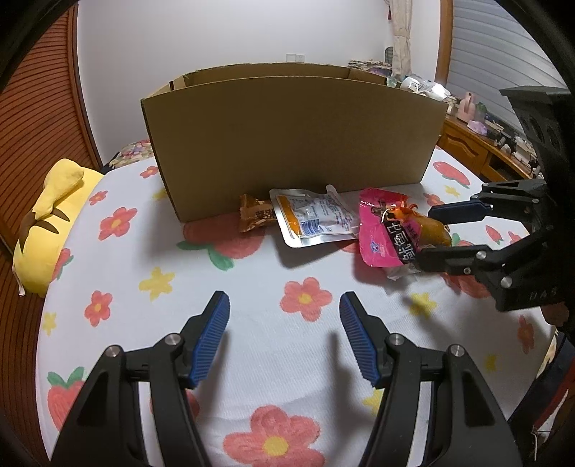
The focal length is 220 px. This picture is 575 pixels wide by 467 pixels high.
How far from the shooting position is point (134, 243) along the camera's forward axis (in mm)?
179

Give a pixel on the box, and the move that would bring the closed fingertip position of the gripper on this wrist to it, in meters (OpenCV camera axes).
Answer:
[288,140], offset (0.002, -0.114, 0.035)

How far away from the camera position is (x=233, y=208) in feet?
0.666

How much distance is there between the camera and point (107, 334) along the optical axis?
0.381 feet

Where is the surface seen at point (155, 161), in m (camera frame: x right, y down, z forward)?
(-0.210, -0.124, 0.295)

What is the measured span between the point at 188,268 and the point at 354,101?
192 mm

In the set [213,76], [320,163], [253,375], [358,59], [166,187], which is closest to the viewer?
[253,375]

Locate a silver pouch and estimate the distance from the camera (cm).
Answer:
(313, 221), 17.4 cm

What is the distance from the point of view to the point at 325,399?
0.103 metres

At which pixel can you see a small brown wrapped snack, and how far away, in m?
(255, 214), 0.182 m

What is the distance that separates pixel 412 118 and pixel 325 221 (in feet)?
0.479

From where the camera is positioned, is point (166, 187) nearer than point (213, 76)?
Yes

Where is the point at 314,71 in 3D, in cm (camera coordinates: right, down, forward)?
(5.2, -29.8, 30.9)

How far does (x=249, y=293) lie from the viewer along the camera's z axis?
15.2 centimetres

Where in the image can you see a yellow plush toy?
[50, 223]

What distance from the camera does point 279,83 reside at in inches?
4.96

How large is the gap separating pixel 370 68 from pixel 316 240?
7.023ft

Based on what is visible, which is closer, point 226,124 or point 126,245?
point 226,124

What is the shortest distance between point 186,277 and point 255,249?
2.37 inches

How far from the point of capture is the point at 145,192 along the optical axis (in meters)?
0.236

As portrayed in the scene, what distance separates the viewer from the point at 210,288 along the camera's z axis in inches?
6.01
